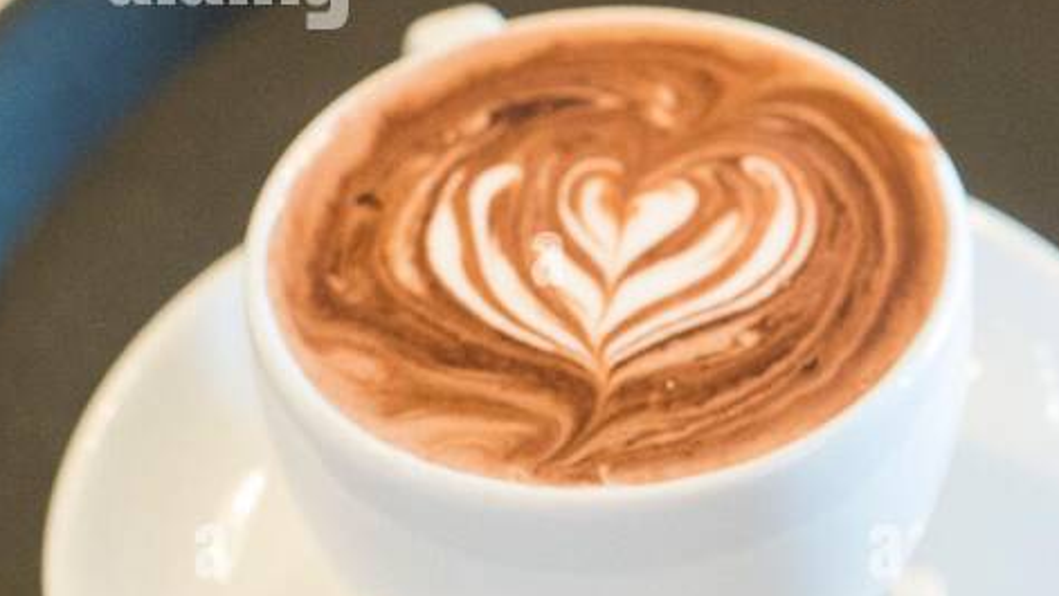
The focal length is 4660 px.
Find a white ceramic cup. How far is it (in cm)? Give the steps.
Position in the image: (623, 552)
Opposite edges: (279, 468), (916, 527)
Size in pixels = √((916 − 279)² + (527 − 468)²) = 640 px
True size ≈ 8.8 cm
Distance from the camera = focal length × true size ÷ size in pixels = 4660 × 8.8 ÷ 640 = 64.1 cm
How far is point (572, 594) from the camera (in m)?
0.629
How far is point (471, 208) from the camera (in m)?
0.663
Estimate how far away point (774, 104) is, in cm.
68.1
